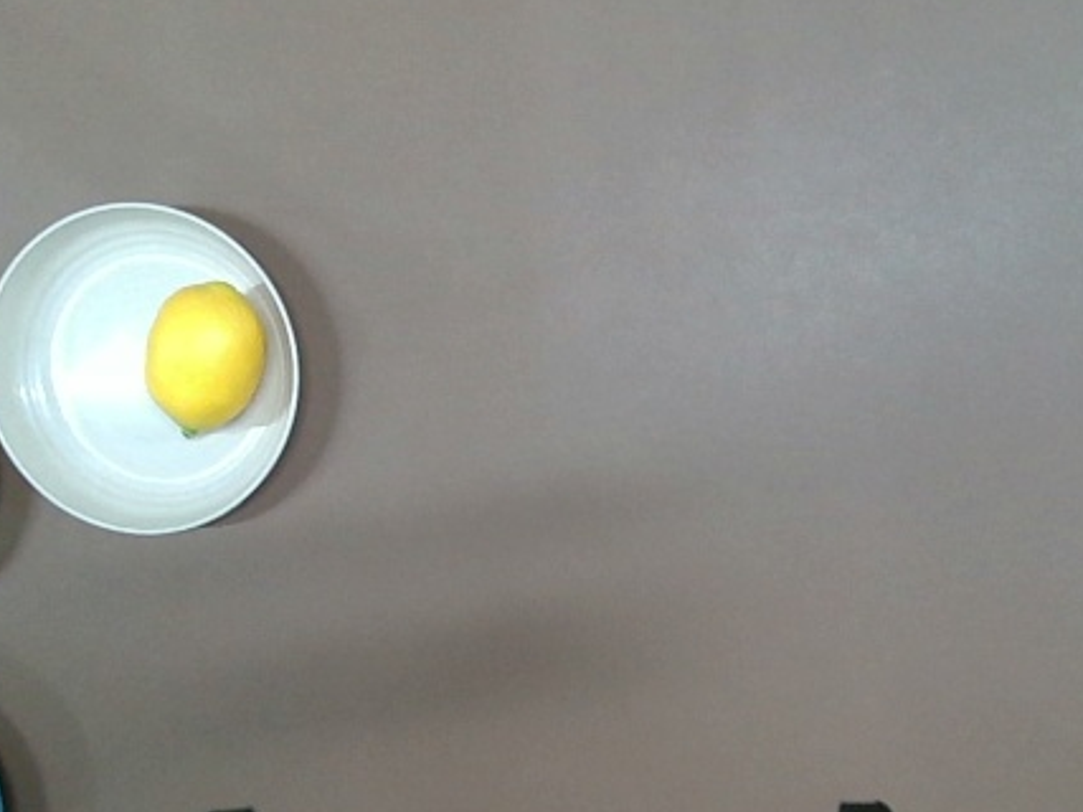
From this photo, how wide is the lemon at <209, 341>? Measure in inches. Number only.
3.1
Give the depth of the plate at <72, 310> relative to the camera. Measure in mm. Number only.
603
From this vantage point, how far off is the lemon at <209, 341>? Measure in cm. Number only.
54.4
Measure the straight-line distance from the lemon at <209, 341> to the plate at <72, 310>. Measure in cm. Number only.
12.8
